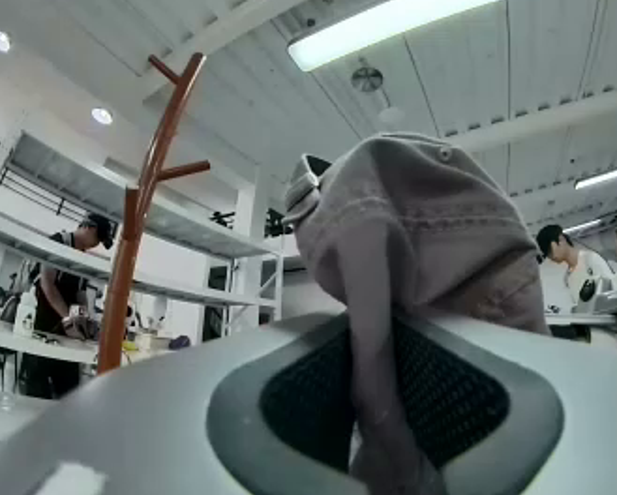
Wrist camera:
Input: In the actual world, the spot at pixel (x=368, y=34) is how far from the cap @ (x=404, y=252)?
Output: 1.49 meters
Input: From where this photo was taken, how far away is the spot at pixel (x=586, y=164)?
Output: 2.64 meters
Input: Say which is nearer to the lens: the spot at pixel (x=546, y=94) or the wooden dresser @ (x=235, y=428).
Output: There isn't a wooden dresser in this view.
